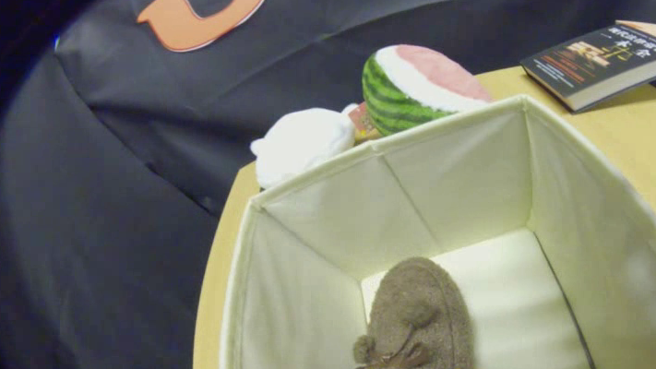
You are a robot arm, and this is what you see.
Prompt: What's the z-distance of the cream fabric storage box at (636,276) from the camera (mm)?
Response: 64 millimetres.

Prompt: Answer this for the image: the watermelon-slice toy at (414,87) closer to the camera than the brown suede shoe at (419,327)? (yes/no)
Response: No.

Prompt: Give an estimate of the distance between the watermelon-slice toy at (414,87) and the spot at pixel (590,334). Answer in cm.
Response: 31.2 centimetres.

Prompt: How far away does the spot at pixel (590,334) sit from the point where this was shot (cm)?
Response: 11.5 centimetres.

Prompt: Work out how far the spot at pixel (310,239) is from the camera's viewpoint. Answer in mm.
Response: 237 millimetres.

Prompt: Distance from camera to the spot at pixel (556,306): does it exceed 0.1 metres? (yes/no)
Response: Yes.

